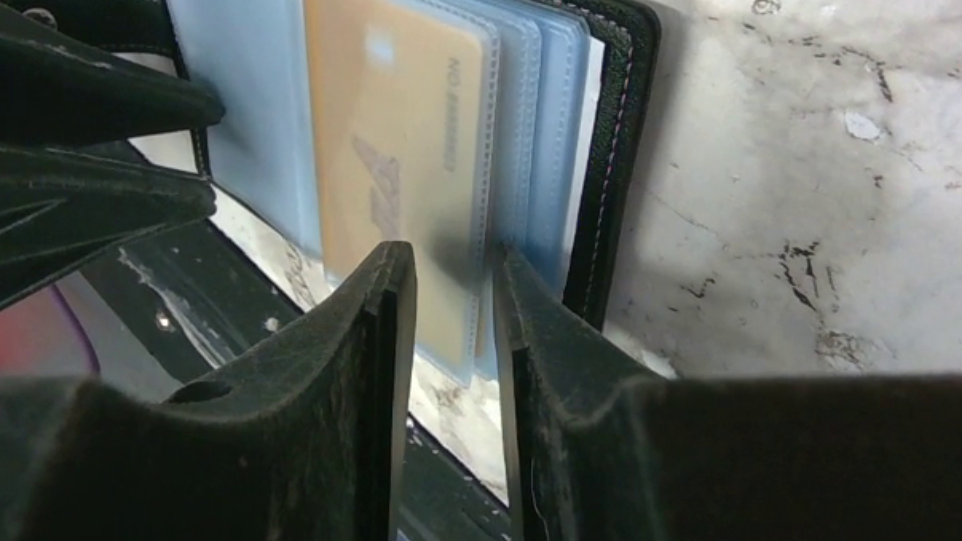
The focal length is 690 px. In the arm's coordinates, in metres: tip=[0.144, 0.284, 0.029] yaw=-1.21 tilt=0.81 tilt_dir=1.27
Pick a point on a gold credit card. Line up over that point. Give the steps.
Gold credit card: pixel (399, 74)
Going straight down, the gripper lands at: (467, 249)
Offset right in the picture ≈ -0.016 m
Offset up in the picture ≈ 0.036 m
Picture right, in the arm's axes = (cos(yaw), sin(yaw)) = (cos(-1.21), sin(-1.21)) = (0.353, -0.936)
Picture up, in the arm's axes = (-sin(yaw), cos(yaw)) = (0.936, 0.353)
Move = offset right * picture right + offset up * picture up = -0.016 * (0.353, -0.936) + 0.036 * (0.936, 0.353) = (0.028, 0.028) m
Goal = tip + move = (0.144, 0.284) + (0.028, 0.028) = (0.172, 0.312) m
Distance to move = sqrt(0.028^2 + 0.028^2) = 0.040 m
Lined up to begin with (within 0.02 m)? 0.040 >= 0.02, so no
